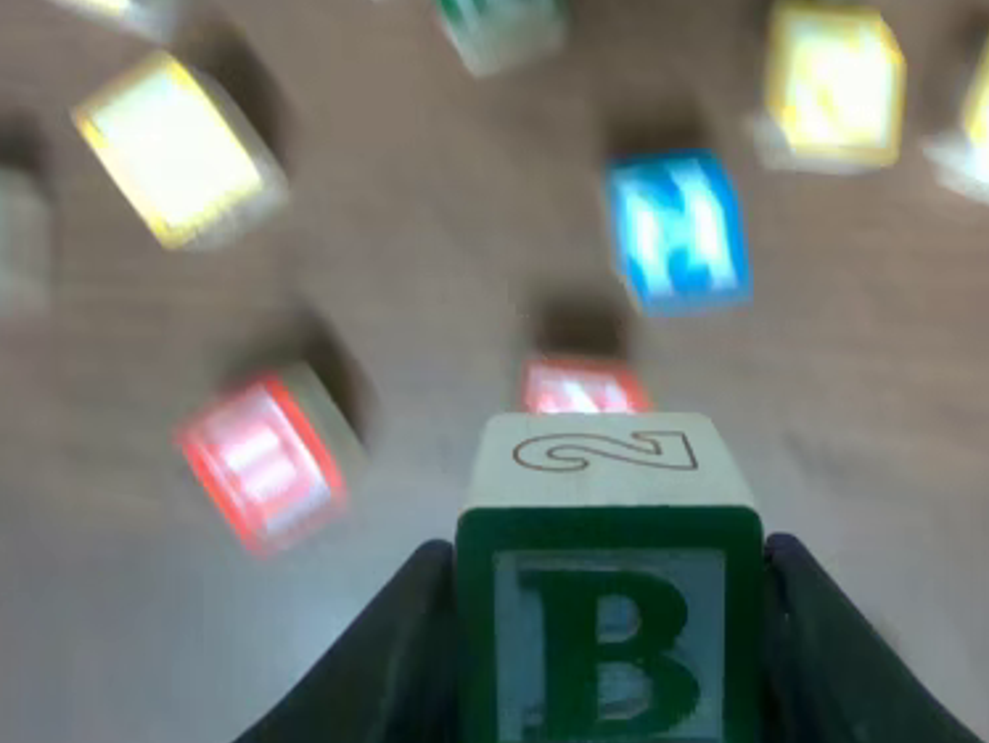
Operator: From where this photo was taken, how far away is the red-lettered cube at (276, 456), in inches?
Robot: It's 8.5 inches away.
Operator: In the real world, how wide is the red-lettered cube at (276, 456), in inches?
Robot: About 1.5 inches, judging by the image.
